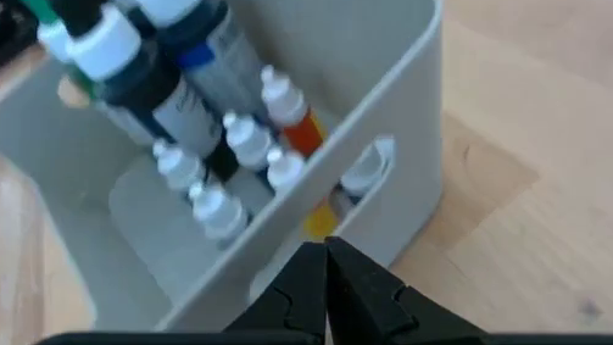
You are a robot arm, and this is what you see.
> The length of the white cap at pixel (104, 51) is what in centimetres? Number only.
2.7
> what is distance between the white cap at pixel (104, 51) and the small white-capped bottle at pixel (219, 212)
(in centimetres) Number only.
7.7
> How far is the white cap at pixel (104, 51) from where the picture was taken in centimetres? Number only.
15.1
